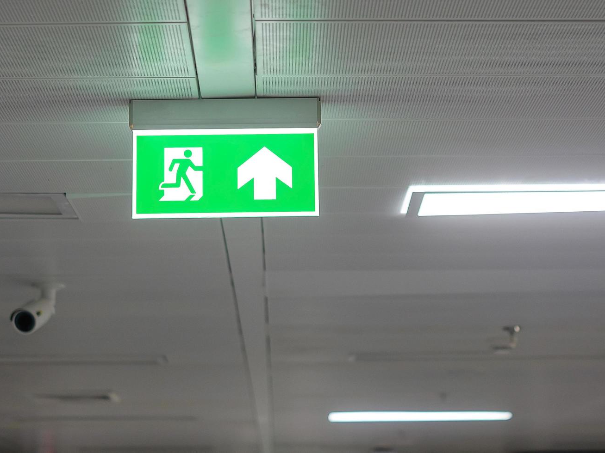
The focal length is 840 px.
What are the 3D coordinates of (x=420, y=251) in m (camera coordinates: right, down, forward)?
(0.63, 0.13, 4.46)

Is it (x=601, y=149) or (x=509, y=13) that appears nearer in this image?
(x=509, y=13)

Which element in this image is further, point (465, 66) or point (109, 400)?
point (109, 400)

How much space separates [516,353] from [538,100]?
412 centimetres

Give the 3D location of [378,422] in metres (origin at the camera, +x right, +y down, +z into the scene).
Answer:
(0.87, 2.26, 9.67)

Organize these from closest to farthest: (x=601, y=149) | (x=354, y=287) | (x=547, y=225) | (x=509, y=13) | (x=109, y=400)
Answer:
(x=509, y=13), (x=601, y=149), (x=547, y=225), (x=354, y=287), (x=109, y=400)

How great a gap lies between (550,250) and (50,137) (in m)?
2.62

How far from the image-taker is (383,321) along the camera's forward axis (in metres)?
5.75

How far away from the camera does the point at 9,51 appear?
2.60 m

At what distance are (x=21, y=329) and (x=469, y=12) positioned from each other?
3.18 m

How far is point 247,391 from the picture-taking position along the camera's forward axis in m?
8.08

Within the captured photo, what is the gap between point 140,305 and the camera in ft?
17.6

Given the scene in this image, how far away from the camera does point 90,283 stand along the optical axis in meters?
4.94

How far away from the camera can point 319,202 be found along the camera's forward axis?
148 inches

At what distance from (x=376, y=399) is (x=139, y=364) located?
2625 millimetres

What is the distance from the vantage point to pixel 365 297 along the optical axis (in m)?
5.22

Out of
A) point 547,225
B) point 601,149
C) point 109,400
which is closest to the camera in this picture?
point 601,149

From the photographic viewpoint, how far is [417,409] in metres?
9.09

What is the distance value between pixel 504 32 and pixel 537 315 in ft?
11.3

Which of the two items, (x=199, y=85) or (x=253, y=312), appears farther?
(x=253, y=312)

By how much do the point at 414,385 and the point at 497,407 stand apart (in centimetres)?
149

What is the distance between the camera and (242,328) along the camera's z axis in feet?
19.3

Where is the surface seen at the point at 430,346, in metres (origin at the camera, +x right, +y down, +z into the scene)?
(0.98, 0.92, 6.44)
